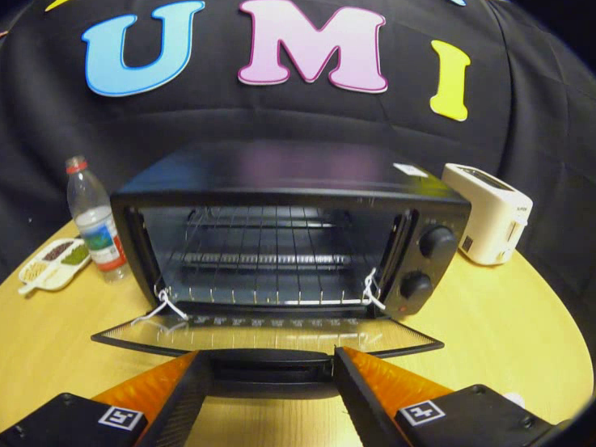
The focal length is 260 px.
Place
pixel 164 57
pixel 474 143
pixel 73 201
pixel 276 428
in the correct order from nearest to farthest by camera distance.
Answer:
pixel 276 428 < pixel 73 201 < pixel 164 57 < pixel 474 143

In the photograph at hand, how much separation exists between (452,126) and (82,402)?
844 millimetres

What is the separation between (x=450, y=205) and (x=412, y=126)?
484mm

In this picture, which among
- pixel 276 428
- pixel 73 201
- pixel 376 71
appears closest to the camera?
pixel 276 428

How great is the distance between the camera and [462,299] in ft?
1.14

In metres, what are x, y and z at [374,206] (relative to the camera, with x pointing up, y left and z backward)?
(0.017, -0.062, -0.211)

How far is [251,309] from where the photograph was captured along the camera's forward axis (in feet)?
0.92

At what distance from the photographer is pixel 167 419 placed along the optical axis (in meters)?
0.06

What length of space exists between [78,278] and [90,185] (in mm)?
217

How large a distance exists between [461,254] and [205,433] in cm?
54.6

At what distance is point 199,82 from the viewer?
0.46 metres

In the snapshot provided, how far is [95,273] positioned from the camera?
0.36 m

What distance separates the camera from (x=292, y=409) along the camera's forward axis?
0.652 feet

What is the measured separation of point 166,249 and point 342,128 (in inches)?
19.07

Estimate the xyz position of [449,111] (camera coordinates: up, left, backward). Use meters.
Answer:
(0.356, -0.416, -0.574)

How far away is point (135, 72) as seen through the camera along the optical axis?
41.1 centimetres

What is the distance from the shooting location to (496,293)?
0.36m

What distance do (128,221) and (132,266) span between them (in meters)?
0.06

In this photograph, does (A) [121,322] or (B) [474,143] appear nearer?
(A) [121,322]

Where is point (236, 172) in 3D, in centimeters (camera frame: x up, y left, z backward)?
(5.5, 5.6, -23.9)

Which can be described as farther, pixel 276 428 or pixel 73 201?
pixel 73 201

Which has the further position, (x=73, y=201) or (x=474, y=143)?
(x=474, y=143)

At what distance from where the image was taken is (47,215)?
1.568 feet
